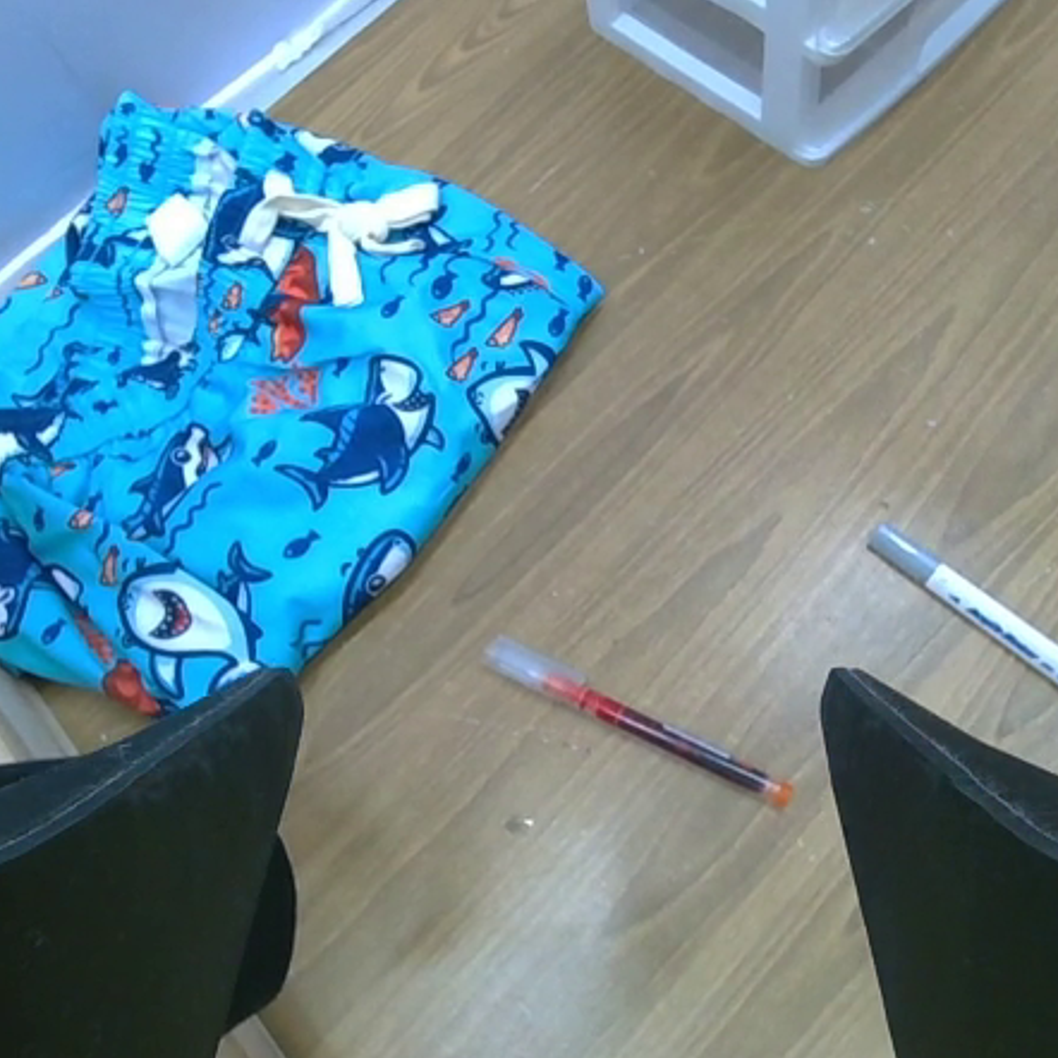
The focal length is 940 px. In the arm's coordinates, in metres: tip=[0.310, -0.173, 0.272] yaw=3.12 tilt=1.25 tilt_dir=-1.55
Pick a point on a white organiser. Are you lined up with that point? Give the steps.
White organiser: at (800, 65)
Spot straight below the gripper: (665, 846)
Gap right in the picture ≈ 0.078 m
Gap up in the picture ≈ 0.337 m
Picture right, in the arm's axes = (cos(yaw), sin(yaw)) = (cos(3.12), sin(3.12)) = (-1.000, 0.022)
Picture up, in the arm's axes = (-sin(yaw), cos(yaw)) = (-0.022, -1.000)
Move = gap right × picture right + gap up × picture up = 0.078 × (-1.000, 0.022) + 0.337 × (-0.022, -1.000) = (-0.085, -0.335) m
Target = tip + move = (0.310, -0.173) + (-0.085, -0.335) = (0.225, -0.508) m
Length of the move = √((-0.085)² + (-0.335)²) = 0.346 m
Lined up (within 0.02 m)? 0.346 ≥ 0.02, so no
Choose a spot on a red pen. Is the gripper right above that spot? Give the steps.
Red pen: at (546, 676)
Spot straight below the gripper: (665, 846)
Gap right in the picture ≈ -0.049 m
Gap up in the picture ≈ 0.071 m
Picture right, in the arm's axes = (cos(yaw), sin(yaw)) = (cos(3.12), sin(3.12)) = (-1.000, 0.022)
Picture up, in the arm's axes = (-sin(yaw), cos(yaw)) = (-0.022, -1.000)
Move = gap right × picture right + gap up × picture up = -0.049 × (-1.000, 0.022) + 0.071 × (-0.022, -1.000) = (0.047, -0.072) m
Target = tip + move = (0.310, -0.173) + (0.047, -0.072) = (0.357, -0.245) m
Length of the move = √(0.047² + (-0.072)²) = 0.086 m
Lined up (within 0.02 m)? 0.086 ≥ 0.02, so no
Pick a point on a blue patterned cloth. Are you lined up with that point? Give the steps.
Blue patterned cloth: at (216, 420)
Spot straight below the gripper: (665, 846)
Gap right in the picture ≈ -0.205 m
Gap up in the picture ≈ 0.195 m
Picture right, in the arm's axes = (cos(yaw), sin(yaw)) = (cos(3.12), sin(3.12)) = (-1.000, 0.022)
Picture up, in the arm's axes = (-sin(yaw), cos(yaw)) = (-0.022, -1.000)
Move = gap right × picture right + gap up × picture up = -0.205 × (-1.000, 0.022) + 0.195 × (-0.022, -1.000) = (0.201, -0.200) m
Target = tip + move = (0.310, -0.173) + (0.201, -0.200) = (0.511, -0.373) m
Length of the move = √(0.201² + (-0.200)²) = 0.284 m
Lined up (within 0.02 m)? 0.284 ≥ 0.02, so no
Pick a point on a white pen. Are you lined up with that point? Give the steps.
White pen: at (913, 561)
Spot straight below the gripper: (665, 846)
Gap right in the picture ≈ 0.110 m
Gap up in the picture ≈ 0.114 m
Picture right, in the arm's axes = (cos(yaw), sin(yaw)) = (cos(3.12), sin(3.12)) = (-1.000, 0.022)
Picture up, in the arm's axes = (-sin(yaw), cos(yaw)) = (-0.022, -1.000)
Move = gap right × picture right + gap up × picture up = 0.110 × (-1.000, 0.022) + 0.114 × (-0.022, -1.000) = (-0.113, -0.112) m
Target = tip + move = (0.310, -0.173) + (-0.113, -0.112) = (0.197, -0.285) m
Length of the move = √((-0.113)² + (-0.112)²) = 0.159 m
Lined up (within 0.02 m)? 0.159 ≥ 0.02, so no
